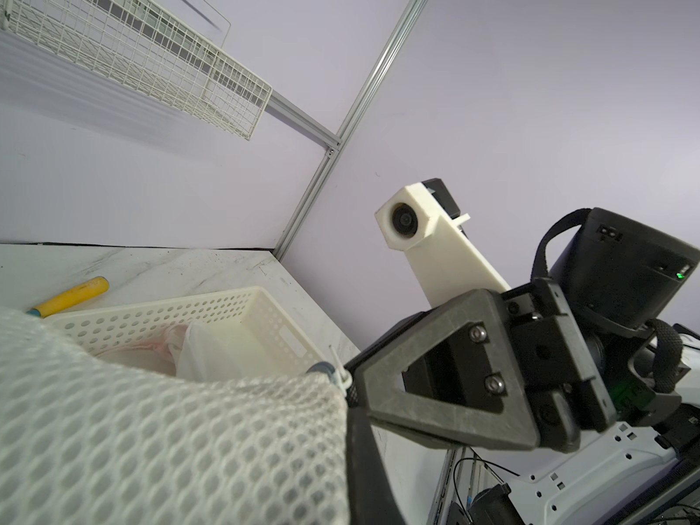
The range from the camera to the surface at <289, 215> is 36.8 in.
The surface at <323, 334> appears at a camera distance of 30.1 in.
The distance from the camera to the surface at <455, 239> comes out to 6.9 in.
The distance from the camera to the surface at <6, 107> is 14.2 in.
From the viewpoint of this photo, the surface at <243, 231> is 32.1 in away.
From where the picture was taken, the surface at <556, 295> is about 5.6 in away.
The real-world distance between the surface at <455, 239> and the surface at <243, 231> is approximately 29.0 in.
